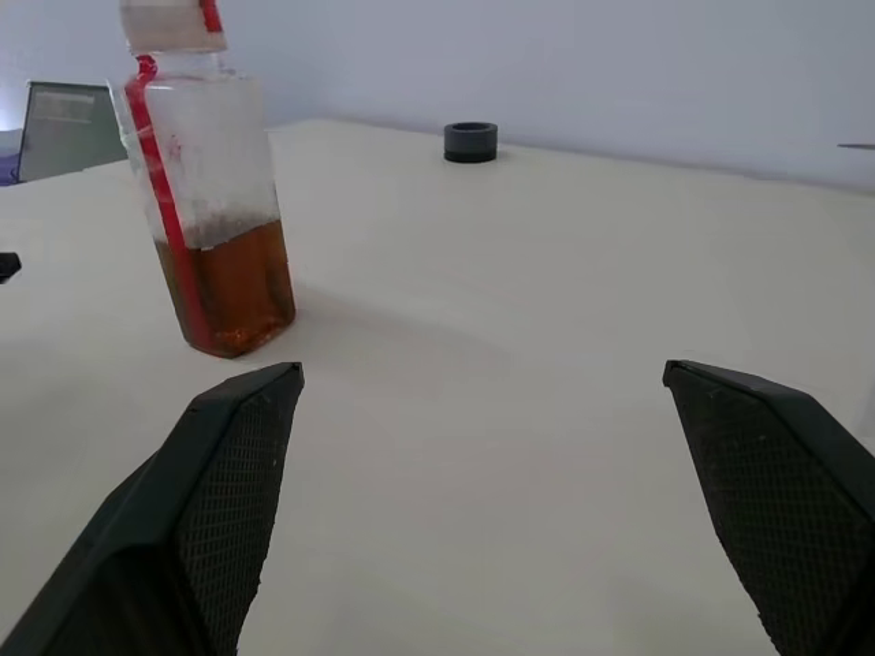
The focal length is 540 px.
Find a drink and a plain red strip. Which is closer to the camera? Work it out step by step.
Drink: at (241, 274), depth ≈ 26.6 cm
Plain red strip: at (134, 89), depth ≈ 21.5 cm
Depths: 21.5 < 26.6
Closer to the camera: plain red strip
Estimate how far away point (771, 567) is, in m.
0.072
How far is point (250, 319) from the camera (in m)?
0.278
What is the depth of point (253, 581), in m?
0.074
